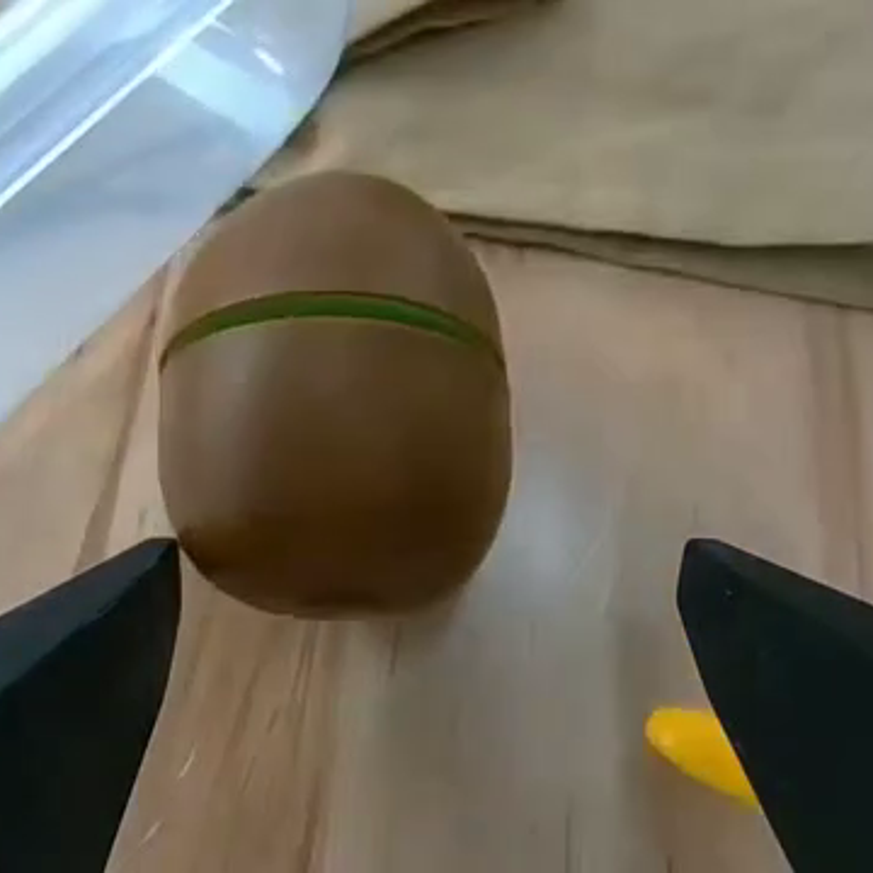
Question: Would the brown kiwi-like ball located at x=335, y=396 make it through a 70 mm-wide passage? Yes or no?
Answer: yes

